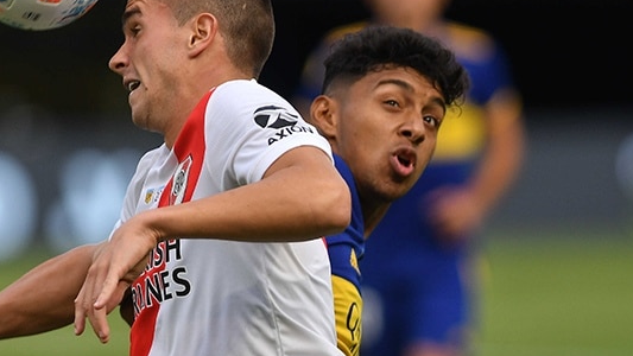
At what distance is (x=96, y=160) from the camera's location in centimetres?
4607

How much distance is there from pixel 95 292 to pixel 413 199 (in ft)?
31.6

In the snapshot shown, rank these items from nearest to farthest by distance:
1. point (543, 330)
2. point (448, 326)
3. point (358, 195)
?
point (358, 195), point (448, 326), point (543, 330)

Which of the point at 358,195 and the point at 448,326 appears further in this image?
the point at 448,326

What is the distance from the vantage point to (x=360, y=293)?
965 cm

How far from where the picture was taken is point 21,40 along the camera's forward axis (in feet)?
189

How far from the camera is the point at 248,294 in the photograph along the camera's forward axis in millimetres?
8727

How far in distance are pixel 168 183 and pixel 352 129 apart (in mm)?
779

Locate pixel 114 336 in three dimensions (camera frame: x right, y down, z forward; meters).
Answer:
(-1.71, 1.35, 33.09)

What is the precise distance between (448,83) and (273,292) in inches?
50.8

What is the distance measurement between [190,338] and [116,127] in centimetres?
4208

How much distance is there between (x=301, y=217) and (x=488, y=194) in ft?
34.2

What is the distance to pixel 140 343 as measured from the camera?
9210 mm

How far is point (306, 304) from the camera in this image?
881 centimetres

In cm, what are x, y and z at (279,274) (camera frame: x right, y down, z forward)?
(-8, 22, 871)

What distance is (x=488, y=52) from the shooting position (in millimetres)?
18569

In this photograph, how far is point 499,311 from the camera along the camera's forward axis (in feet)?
116

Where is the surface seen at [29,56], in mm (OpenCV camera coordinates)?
(-4248, -1799, 57540)

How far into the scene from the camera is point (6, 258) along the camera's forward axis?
4397cm

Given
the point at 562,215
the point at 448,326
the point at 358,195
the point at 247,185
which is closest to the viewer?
the point at 247,185

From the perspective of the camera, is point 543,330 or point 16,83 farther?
point 16,83

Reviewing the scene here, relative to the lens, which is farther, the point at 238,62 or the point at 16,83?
the point at 16,83

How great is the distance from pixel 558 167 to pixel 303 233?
42052 mm
